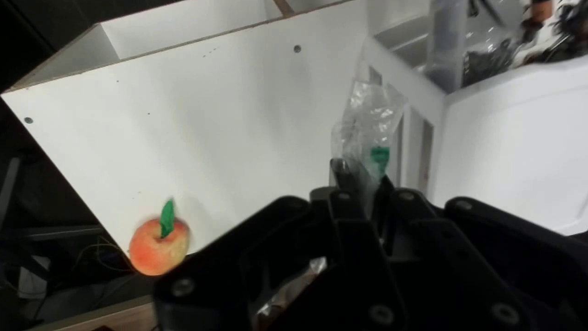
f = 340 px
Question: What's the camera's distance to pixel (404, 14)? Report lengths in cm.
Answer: 35.3

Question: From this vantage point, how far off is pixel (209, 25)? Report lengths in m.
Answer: 0.606

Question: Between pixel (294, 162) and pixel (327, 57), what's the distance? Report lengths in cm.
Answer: 13.7

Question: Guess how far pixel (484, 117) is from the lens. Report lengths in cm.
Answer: 24.0

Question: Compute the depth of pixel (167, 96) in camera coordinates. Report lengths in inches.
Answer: 14.6

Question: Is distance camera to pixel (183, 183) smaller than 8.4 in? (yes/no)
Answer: No

